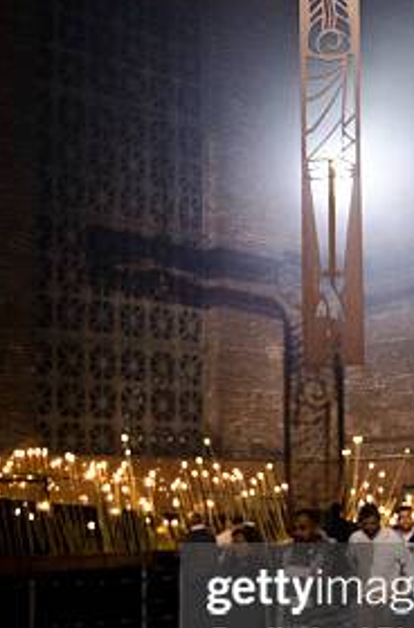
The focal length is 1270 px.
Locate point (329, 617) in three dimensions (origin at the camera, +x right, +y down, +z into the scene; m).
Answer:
(0.61, 1.51, 6.20)

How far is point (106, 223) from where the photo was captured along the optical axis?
56.0 ft

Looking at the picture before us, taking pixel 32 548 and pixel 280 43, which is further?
pixel 280 43

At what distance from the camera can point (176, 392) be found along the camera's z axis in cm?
1737

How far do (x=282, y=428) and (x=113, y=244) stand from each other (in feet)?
12.2

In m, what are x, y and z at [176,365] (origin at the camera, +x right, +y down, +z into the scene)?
(-0.41, 0.71, 17.47)

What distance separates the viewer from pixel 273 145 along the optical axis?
18850mm

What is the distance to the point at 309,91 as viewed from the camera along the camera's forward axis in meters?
12.5

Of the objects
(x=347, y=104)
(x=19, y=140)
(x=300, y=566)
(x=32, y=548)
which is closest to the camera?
(x=300, y=566)

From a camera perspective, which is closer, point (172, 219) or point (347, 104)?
point (347, 104)

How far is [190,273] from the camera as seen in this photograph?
58.4 ft

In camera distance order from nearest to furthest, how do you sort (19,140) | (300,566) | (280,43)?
(300,566)
(19,140)
(280,43)

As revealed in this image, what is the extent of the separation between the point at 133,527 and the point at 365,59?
364 inches

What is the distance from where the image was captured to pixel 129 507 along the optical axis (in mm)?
12673

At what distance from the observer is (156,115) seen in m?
17.9

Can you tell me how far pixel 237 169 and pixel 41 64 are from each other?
3309 mm

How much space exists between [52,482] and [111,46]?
613 cm

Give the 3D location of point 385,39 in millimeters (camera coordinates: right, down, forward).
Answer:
(2628, -4023, 18715)

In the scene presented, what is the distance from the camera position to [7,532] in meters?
10.7

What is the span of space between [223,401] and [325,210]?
5.55 metres

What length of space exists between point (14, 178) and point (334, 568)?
34.5 feet

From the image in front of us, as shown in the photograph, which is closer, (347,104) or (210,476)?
(347,104)

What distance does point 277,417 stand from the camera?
18356 millimetres
